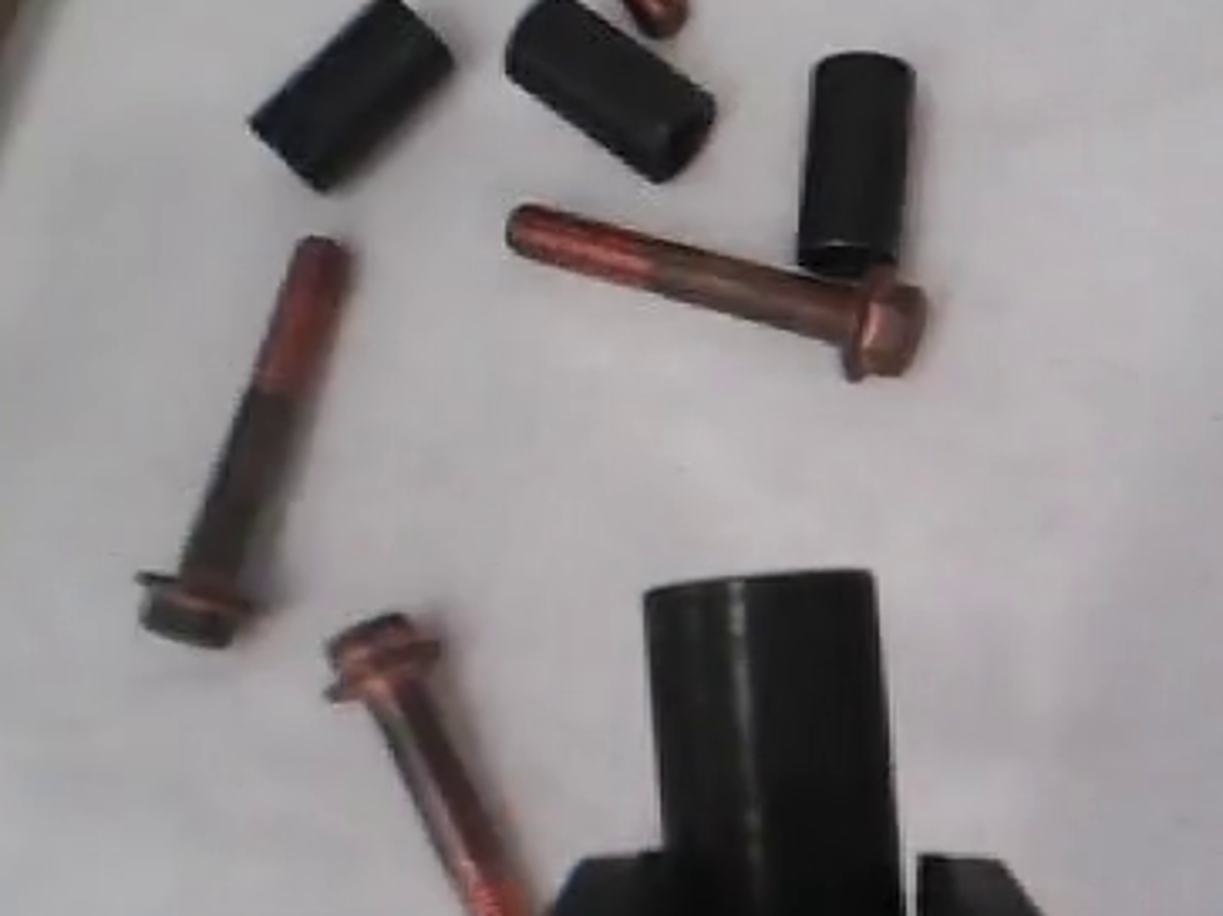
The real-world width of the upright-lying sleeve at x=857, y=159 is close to 1.7 centimeters.
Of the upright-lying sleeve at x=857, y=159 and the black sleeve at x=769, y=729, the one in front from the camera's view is the black sleeve.
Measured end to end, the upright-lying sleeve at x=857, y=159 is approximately 3.7 centimeters.
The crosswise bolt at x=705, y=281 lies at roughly 28.2 centimeters from the camera.
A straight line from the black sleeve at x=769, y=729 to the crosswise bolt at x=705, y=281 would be 17.6 centimeters long.
